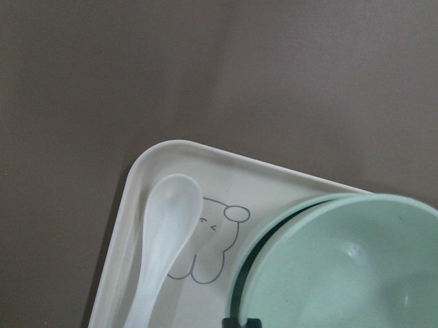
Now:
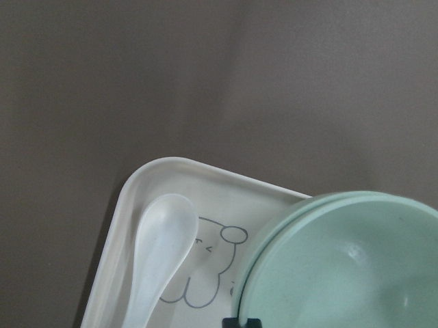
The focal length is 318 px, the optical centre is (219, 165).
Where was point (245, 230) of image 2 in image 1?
[247, 209]
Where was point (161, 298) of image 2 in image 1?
[169, 275]
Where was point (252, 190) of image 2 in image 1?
[253, 171]
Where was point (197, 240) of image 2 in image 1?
[202, 219]
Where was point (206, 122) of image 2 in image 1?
[208, 106]
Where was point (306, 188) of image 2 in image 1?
[305, 168]
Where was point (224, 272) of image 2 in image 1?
[228, 249]
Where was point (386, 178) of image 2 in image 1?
[383, 157]
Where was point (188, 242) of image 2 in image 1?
[193, 221]
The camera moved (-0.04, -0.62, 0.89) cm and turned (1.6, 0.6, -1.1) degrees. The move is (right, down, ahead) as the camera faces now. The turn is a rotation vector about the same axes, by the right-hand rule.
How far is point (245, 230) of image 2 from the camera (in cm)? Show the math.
Same point in image 1: (247, 209)
Lens distortion: small
Corrected for the turn = (247, 209) rotated by (-1.6, -0.6, 1.1) degrees = (243, 219)
Disparity in y = 219 - 230 = -11 px
Pixels from centre = 219 - 165 = 54 px
Depth = (focal length * move down - pixels from centre * move ahead) / disparity = (318 * (-0.62) - 54 * 0.89) / (-11) = (-197.16 - 48.06) / (-11) = -245.22 / (-11) = 22.3 cm
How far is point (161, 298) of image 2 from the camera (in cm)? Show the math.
Same point in image 1: (169, 275)
Lens distortion: small
Corrected for the turn = (169, 275) rotated by (-1.6, -0.6, 1.1) degrees = (163, 284)
Disparity in y = 284 - 298 = -14 px
Pixels from centre = 284 - 165 = 119 px
Depth = (focal length * move down - pixels from centre * move ahead) / disparity = (318 * (-0.62) - 119 * 0.89) / (-14) = (-197.16 - 105.91) / (-14) = -303.07 / (-14) = 21.6 cm
